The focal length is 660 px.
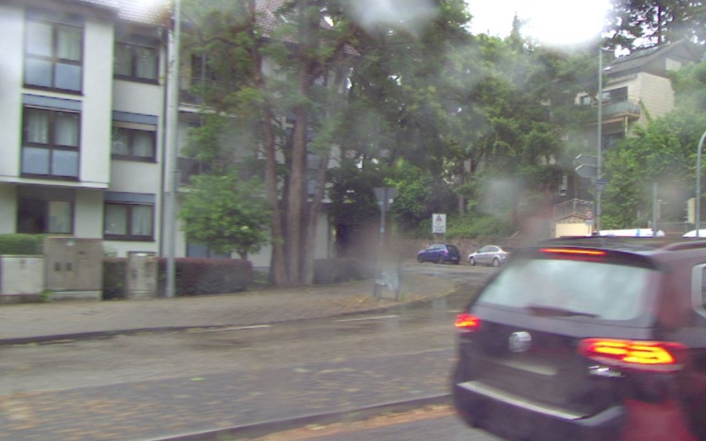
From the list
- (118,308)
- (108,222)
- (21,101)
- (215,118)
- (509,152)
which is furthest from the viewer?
(509,152)

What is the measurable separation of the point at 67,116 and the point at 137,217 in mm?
3960

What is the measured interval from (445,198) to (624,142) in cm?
2258

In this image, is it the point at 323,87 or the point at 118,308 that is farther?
the point at 323,87

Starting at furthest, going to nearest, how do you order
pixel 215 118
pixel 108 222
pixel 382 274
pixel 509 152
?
pixel 509 152 → pixel 108 222 → pixel 215 118 → pixel 382 274

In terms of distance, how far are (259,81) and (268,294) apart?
646 centimetres

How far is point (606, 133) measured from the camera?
51.4 meters

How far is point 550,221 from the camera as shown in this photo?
4539 cm

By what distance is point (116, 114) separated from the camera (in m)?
23.3

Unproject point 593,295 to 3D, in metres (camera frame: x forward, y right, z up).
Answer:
(3.38, 1.25, -0.38)

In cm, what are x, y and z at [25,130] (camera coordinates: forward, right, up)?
(2128, -1030, 272)

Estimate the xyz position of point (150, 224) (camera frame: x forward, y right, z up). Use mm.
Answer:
(23831, -7212, -148)

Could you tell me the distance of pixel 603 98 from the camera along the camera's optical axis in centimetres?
4922

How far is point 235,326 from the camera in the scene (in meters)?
17.8

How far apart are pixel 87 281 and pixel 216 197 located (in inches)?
177

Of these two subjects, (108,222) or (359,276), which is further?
(108,222)

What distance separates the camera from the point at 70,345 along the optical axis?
14323 mm

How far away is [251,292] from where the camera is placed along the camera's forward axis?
15.3 meters

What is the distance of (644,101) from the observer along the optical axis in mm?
48831

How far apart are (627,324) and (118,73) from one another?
74.9 ft

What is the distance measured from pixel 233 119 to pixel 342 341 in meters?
13.5

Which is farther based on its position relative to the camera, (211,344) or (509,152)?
(509,152)

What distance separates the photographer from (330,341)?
826 centimetres
